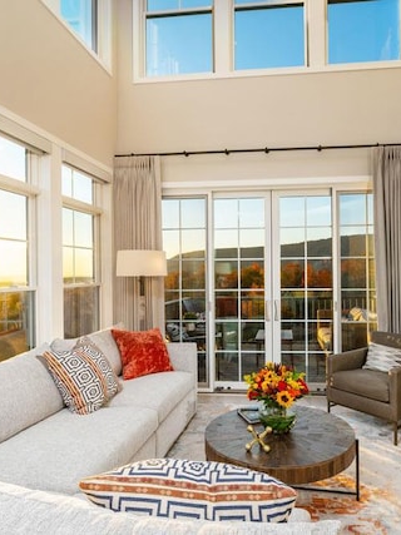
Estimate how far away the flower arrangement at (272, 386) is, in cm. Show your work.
Opposite edges: (247, 386), (308, 387)
True span: about 35.5 cm
Span in pixels = sqrt((308 - 247)^2 + (387 - 386)^2) = 61 px
Focal length: about 410 px
Depth = focal length * true span / span in pixels = 410 * 35.5 / 61 = 238.6 cm
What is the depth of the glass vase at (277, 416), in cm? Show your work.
Opposite edges: (259, 418), (295, 418)
True span: about 21.0 cm
Span in pixels = 295 - 259 = 36 px
Depth = focal length * true span / span in pixels = 410 * 21.0 / 36 = 239.2 cm
